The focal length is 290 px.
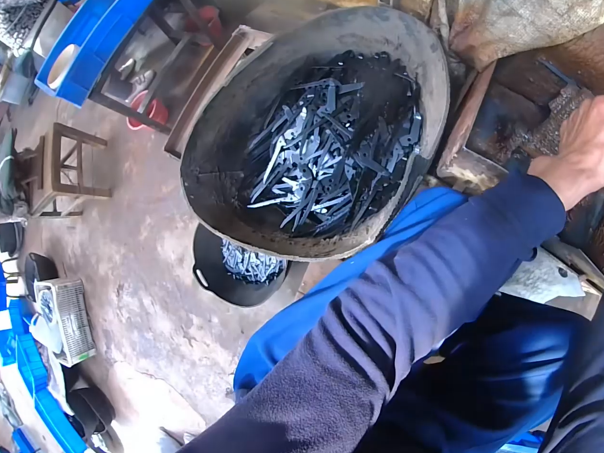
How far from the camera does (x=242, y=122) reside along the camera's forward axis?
0.524 metres

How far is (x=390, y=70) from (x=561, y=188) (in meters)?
0.373

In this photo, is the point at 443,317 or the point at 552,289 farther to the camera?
the point at 552,289

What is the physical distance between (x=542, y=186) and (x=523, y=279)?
0.409m

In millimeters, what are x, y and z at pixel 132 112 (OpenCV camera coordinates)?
(-791, -500, 1093)

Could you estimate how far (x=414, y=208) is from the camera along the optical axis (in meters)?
0.303

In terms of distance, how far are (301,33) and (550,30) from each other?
15.14 inches

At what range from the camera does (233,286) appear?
46.50 inches

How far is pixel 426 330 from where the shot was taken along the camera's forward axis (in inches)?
7.84

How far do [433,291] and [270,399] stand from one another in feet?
0.448

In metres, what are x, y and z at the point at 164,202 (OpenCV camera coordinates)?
(-0.723, -0.122, 1.409)

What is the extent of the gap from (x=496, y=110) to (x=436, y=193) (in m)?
0.324

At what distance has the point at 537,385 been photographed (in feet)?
0.762

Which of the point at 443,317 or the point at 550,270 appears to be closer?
the point at 443,317

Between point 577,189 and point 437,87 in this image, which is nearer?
point 577,189

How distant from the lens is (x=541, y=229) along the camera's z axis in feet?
0.569

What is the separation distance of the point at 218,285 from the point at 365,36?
101.8cm

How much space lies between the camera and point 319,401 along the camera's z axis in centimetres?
15.7

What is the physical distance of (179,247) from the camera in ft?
4.648

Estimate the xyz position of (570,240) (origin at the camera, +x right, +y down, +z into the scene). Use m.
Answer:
(0.534, 0.026, 0.406)

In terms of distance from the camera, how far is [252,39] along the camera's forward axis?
2.154 feet
